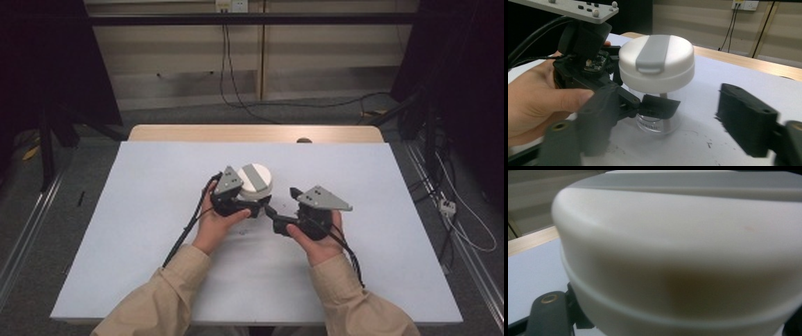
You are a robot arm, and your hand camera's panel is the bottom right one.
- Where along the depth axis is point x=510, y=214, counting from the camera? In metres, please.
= 1.030
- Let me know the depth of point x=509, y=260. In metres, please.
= 0.196
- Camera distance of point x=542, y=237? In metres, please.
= 0.287
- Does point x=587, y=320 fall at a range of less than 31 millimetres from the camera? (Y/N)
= N
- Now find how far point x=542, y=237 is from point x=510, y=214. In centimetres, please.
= 110.2
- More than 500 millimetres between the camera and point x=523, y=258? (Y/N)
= N
